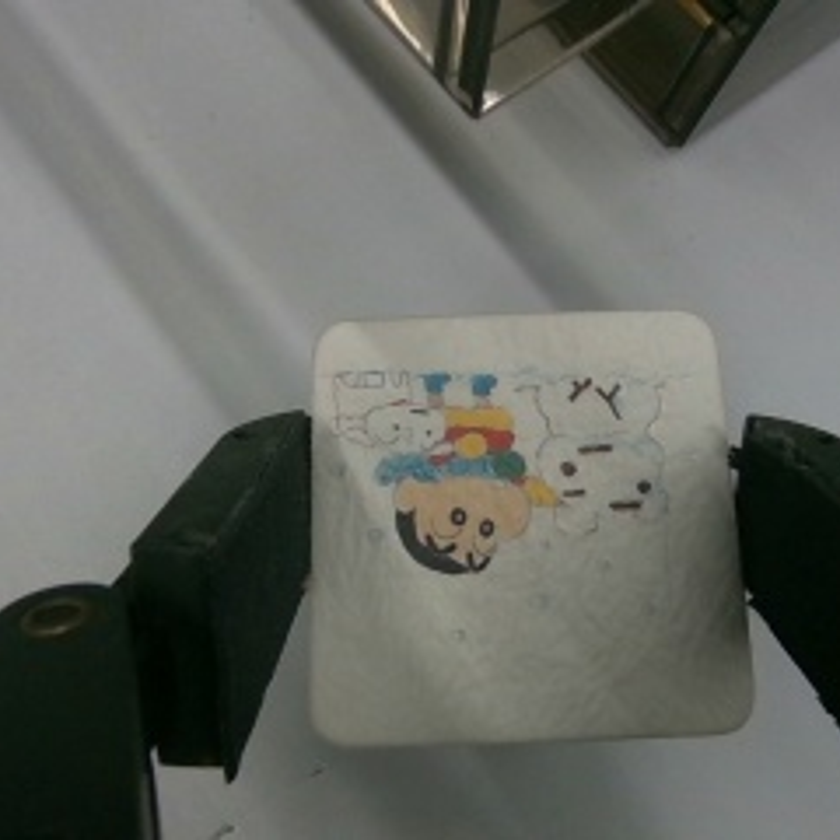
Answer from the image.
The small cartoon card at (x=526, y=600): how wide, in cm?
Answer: 5.0 cm, roughly.
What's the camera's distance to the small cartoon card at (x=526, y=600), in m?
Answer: Maybe 0.088 m.
